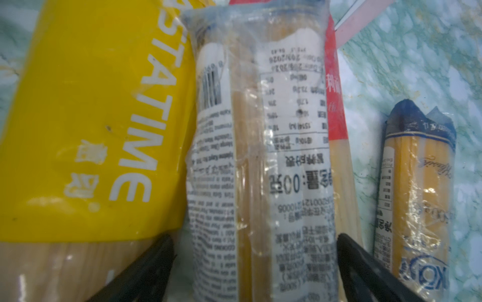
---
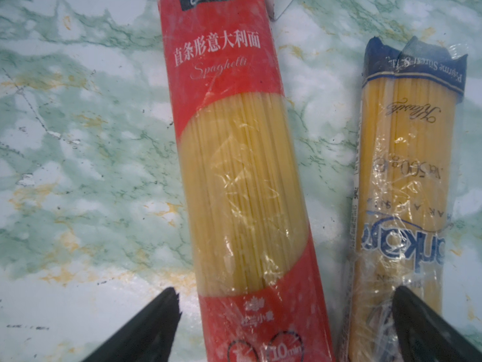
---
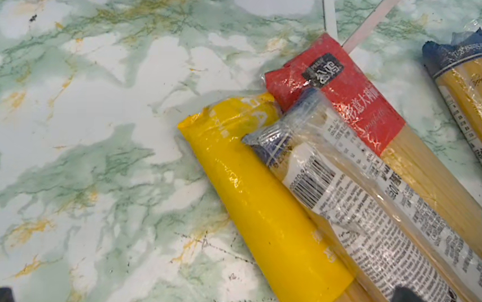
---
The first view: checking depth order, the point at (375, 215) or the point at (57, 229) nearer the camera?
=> The point at (57, 229)
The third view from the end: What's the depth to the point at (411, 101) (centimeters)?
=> 14.9 cm
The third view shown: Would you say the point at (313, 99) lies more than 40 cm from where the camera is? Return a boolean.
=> False
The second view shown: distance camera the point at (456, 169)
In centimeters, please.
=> 12.7 cm
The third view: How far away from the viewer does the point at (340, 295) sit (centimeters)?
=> 27.2 cm
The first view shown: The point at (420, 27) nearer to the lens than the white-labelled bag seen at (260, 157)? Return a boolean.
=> False
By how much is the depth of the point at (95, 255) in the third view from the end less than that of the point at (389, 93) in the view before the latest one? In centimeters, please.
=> 6.0 cm
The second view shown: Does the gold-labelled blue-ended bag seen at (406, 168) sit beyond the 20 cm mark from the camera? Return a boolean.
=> False
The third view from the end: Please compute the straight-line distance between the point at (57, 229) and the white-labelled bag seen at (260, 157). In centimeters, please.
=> 8.5 cm
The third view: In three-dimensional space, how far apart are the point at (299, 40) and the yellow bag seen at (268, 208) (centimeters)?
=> 16.9 cm
